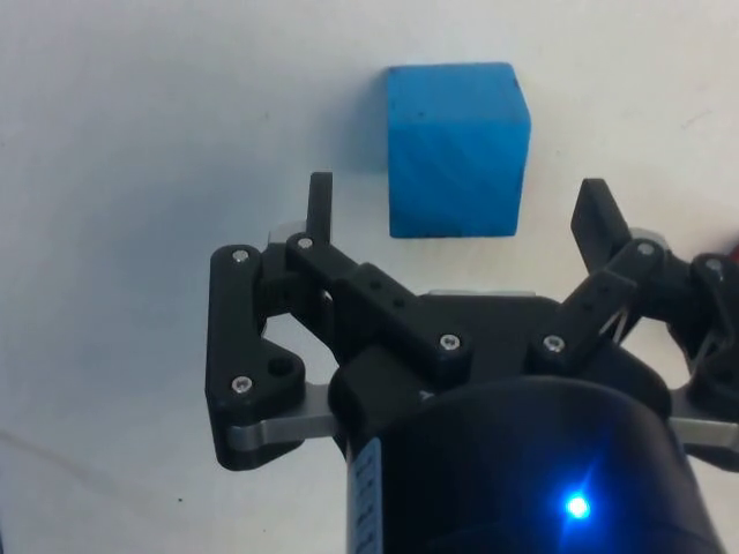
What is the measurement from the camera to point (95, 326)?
381 mm

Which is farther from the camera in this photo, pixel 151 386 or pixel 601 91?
pixel 151 386

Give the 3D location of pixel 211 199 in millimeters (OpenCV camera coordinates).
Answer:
(-74, -42, 327)

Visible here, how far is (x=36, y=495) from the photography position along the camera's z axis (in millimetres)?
487

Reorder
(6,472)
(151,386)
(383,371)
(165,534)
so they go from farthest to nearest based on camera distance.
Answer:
(165,534) > (6,472) > (151,386) > (383,371)

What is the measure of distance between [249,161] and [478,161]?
11.2 centimetres

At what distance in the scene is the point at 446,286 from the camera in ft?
1.169

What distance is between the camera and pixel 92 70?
288 millimetres

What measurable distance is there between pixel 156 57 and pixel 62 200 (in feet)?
0.293

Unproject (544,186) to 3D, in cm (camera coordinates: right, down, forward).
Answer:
(7.8, -4.6, 31.7)

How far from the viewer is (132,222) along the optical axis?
336mm

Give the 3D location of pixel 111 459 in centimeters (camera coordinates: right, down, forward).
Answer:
(-16.9, 11.1, 45.8)

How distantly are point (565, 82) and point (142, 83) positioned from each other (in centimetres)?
17.3

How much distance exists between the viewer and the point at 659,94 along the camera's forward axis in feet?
0.948

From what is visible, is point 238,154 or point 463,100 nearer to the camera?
point 463,100

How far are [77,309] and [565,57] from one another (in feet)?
0.886

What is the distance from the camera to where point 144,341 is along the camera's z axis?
1.272 ft

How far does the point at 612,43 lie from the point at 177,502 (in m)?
0.396

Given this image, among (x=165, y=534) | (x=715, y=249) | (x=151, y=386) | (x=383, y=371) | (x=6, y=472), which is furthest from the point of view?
(x=165, y=534)

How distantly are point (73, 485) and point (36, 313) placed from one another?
6.27 inches

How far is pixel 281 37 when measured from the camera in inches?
10.92

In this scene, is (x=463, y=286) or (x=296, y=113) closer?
(x=296, y=113)

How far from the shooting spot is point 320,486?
47.3 cm
